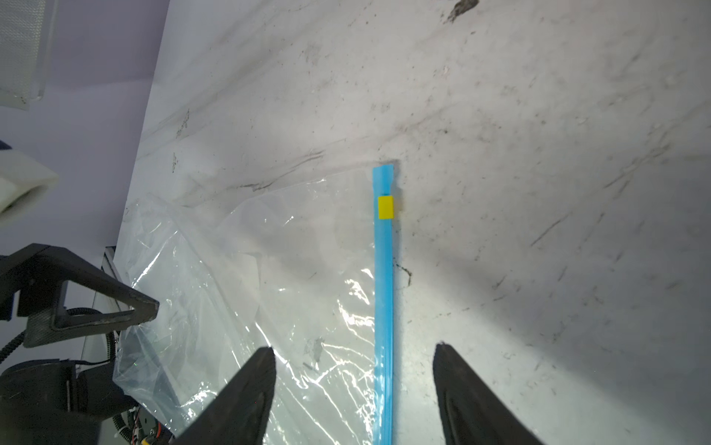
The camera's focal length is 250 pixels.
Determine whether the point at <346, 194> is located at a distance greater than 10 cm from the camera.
Yep
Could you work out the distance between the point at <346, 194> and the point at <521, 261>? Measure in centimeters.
11.6
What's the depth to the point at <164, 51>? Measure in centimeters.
42.9
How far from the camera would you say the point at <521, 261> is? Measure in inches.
5.0
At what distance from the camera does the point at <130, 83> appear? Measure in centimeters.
45.5
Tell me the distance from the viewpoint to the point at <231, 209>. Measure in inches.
10.7
